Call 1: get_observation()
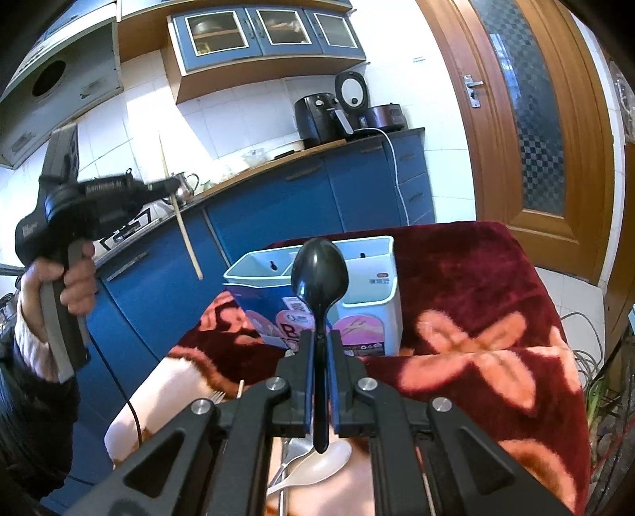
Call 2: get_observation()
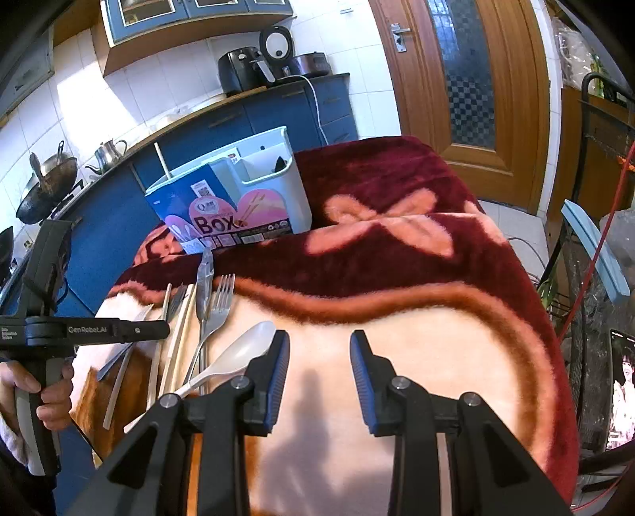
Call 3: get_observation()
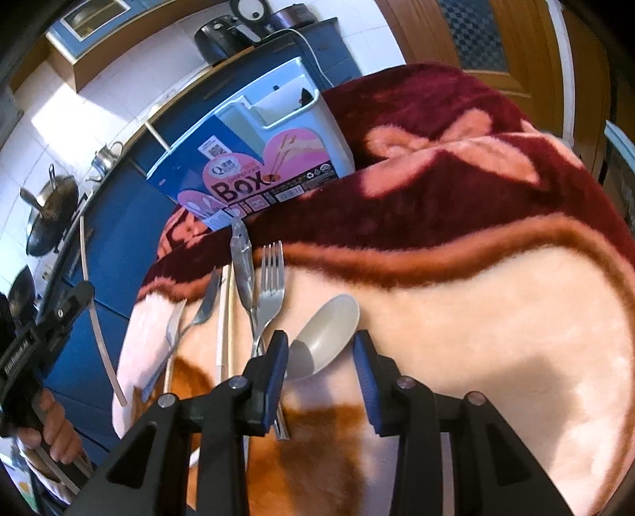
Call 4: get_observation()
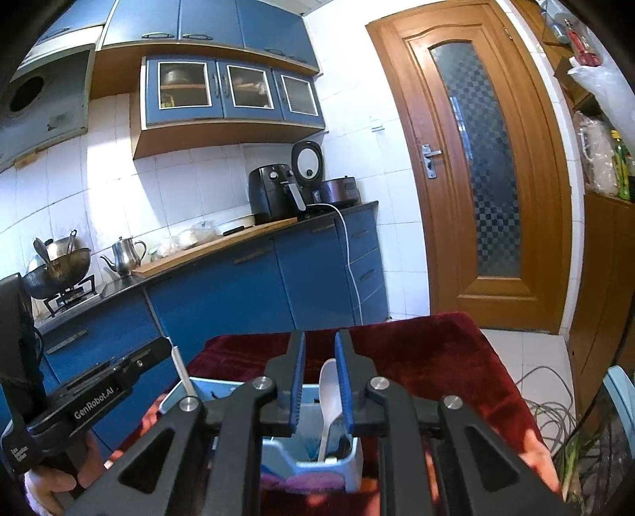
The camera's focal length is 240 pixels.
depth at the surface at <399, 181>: 122.2 cm
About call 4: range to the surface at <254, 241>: 79.0 cm
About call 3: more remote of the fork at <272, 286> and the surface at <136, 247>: the surface at <136, 247>
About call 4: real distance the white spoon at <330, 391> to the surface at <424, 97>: 134.4 cm
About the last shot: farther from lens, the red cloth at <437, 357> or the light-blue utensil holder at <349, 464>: the red cloth
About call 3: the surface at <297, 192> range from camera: 21.6 cm
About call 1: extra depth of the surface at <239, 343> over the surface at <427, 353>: 8.5 cm
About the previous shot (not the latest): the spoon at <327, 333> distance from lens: 12.4 cm
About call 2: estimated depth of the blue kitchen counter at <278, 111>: 85.0 cm
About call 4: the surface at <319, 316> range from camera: 105.4 cm
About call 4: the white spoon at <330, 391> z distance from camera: 18.3 cm
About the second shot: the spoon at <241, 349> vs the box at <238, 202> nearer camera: the spoon
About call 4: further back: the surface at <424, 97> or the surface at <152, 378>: the surface at <424, 97>
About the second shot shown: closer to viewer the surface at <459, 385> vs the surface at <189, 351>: the surface at <459, 385>
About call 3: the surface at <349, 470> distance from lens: 8.8 cm
